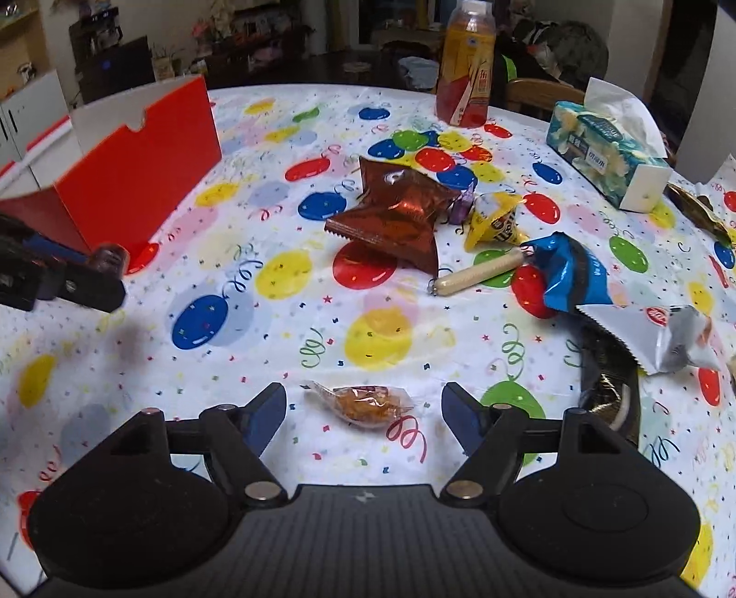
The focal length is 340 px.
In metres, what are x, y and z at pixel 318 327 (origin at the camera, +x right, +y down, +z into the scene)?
(-0.027, 0.012, 0.206)

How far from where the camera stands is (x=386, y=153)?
0.338m

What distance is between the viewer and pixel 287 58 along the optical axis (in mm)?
3187

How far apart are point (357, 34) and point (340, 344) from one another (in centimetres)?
506.3

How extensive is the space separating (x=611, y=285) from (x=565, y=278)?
8.3 centimetres

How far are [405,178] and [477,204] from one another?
6.2 cm

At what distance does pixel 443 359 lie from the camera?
0.631 ft

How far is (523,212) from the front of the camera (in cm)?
28.1

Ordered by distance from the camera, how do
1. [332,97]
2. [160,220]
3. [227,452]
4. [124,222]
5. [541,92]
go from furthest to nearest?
[541,92], [332,97], [160,220], [124,222], [227,452]

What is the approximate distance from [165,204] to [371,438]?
0.893ft

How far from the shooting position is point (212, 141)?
319mm

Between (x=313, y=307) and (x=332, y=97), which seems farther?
(x=332, y=97)

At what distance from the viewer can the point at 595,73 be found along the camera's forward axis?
3.917 ft

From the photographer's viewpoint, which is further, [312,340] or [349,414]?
[312,340]

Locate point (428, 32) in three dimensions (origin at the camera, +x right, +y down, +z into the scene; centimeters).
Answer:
(70.0, -296.9, 280.3)

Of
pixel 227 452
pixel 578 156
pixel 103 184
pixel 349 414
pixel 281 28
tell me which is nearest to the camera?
pixel 227 452

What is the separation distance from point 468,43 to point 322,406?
417 millimetres

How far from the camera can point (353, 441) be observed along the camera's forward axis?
0.538 feet

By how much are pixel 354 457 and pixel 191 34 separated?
3.462 meters

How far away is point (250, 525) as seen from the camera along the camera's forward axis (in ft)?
0.151

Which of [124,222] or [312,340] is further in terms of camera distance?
[124,222]

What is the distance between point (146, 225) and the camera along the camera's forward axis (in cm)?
25.5

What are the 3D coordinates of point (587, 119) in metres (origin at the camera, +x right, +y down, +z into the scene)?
(0.267, -0.224, 0.302)
